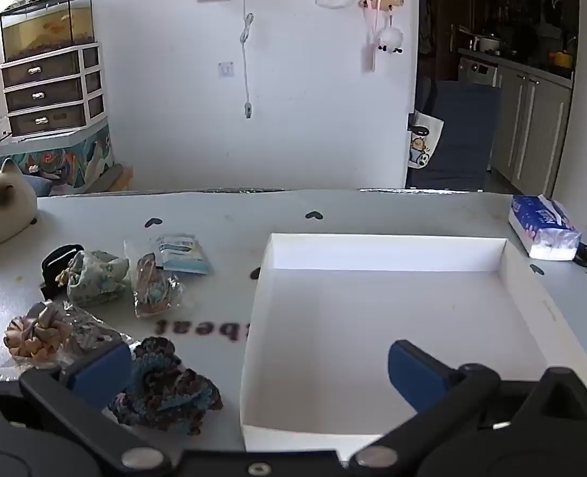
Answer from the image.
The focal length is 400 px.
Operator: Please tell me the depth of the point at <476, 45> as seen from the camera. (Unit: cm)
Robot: approx. 268.0cm
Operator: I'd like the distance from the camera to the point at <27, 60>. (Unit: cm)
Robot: approx. 102.3cm
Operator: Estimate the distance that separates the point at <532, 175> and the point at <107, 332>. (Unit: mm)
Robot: approx. 2489mm
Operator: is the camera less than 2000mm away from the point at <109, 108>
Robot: yes
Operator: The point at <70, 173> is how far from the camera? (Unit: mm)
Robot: approx. 1141mm
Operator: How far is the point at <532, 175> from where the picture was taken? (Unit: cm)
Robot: approx. 214.1cm
